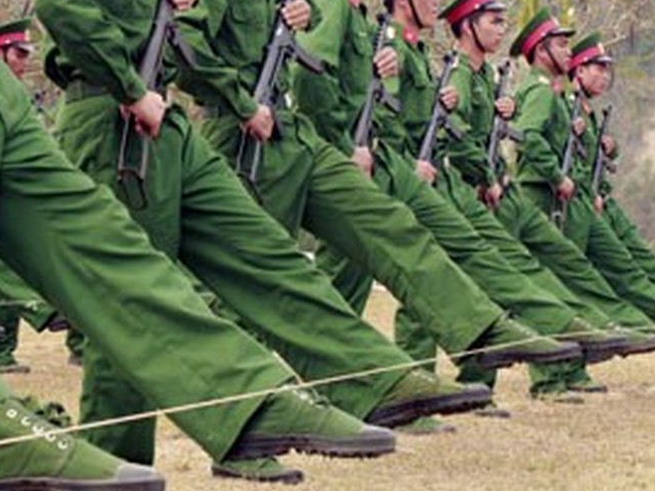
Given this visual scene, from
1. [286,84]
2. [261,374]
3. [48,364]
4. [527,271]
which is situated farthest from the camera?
[48,364]

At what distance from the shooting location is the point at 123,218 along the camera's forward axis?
4947mm

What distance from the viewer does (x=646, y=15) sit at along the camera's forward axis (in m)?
30.5

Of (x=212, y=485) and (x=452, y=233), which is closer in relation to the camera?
(x=212, y=485)

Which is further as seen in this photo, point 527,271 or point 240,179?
point 527,271

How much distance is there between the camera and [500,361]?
799cm

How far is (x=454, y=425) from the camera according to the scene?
923cm

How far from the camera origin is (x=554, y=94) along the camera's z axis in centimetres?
1174

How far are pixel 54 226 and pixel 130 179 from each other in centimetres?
90

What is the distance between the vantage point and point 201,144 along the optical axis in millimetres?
5972

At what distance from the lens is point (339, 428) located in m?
5.28

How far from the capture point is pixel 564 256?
35.9 feet

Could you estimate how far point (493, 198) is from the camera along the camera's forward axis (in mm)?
10594

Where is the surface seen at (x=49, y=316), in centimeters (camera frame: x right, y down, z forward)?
(-144, 37, 1088)

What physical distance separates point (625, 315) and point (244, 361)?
6193 mm

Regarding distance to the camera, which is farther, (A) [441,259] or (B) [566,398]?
(B) [566,398]

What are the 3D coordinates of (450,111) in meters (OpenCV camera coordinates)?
(0.58, -0.64, 9.96)

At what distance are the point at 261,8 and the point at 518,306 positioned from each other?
8.07 feet

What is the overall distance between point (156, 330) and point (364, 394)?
5.07 feet

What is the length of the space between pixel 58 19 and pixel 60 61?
46cm

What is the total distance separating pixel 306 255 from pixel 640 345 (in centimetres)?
475

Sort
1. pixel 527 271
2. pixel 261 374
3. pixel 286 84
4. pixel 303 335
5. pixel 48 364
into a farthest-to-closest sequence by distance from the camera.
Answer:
1. pixel 48 364
2. pixel 527 271
3. pixel 286 84
4. pixel 303 335
5. pixel 261 374

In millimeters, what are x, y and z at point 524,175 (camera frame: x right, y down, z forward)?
(1085, -388, 11585)
